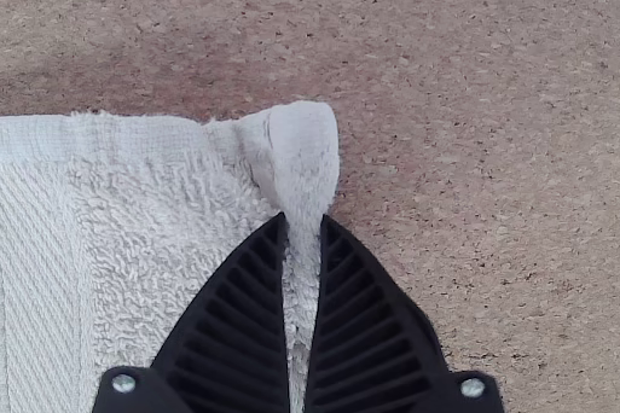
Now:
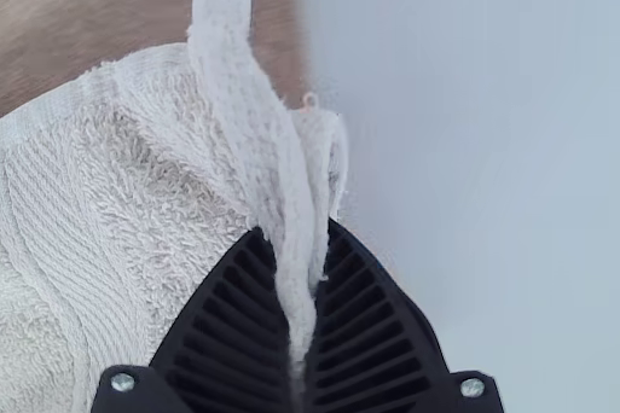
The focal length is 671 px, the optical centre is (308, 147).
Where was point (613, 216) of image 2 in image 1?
out of view
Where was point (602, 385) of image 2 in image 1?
out of view
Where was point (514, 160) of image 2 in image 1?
out of view
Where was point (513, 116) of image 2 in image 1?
out of view
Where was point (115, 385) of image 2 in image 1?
on the gripper
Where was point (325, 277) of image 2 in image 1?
moved
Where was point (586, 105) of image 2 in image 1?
out of view
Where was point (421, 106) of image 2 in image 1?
out of view
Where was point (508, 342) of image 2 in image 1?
out of view
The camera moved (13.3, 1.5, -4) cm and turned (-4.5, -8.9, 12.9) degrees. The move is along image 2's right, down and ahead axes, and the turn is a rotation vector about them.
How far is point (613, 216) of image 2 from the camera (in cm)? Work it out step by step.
Same point in image 1: out of view, so can't triangulate
Estimated depth: about 14.1 cm
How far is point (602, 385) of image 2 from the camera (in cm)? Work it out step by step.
Same point in image 1: out of view, so can't triangulate
Estimated depth: about 14.4 cm
